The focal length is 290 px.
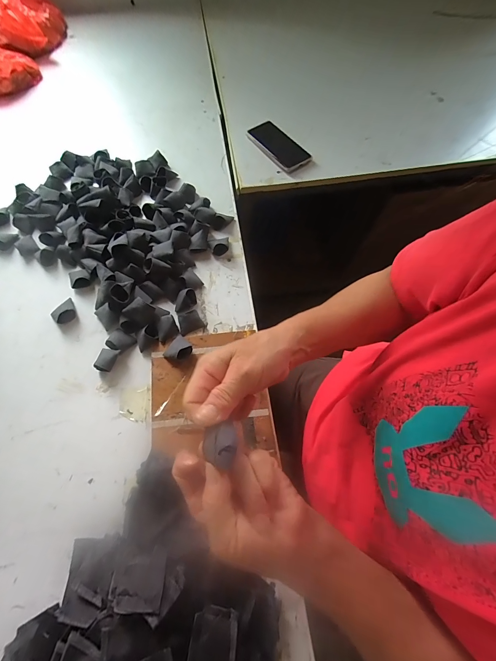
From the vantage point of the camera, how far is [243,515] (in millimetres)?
214

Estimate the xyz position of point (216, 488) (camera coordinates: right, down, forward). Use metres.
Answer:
(-0.024, 0.110, 0.212)

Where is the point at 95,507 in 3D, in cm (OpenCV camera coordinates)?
(-21.5, 24.5, 41.3)

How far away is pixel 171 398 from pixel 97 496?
6.53 inches

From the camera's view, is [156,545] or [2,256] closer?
[156,545]

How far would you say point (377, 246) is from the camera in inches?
38.48

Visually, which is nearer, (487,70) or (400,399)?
(400,399)

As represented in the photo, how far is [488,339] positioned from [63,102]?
1001 millimetres

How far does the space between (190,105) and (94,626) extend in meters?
0.963

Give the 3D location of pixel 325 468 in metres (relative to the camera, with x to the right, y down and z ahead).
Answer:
(0.101, 0.182, 0.413)

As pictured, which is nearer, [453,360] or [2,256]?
[453,360]

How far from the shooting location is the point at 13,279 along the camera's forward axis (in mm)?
526

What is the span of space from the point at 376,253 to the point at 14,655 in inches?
45.72

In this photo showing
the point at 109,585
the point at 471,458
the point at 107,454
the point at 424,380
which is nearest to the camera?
the point at 471,458

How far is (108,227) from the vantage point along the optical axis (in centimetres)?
51.8

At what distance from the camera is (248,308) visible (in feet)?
1.729

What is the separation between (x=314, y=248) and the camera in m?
1.022

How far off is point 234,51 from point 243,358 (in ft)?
2.876

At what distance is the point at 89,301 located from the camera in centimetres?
51.6

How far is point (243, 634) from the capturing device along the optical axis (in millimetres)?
339

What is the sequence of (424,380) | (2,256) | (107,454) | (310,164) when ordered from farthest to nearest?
(310,164), (2,256), (107,454), (424,380)

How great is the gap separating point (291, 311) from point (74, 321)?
36.89 inches

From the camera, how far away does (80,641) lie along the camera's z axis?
329 mm
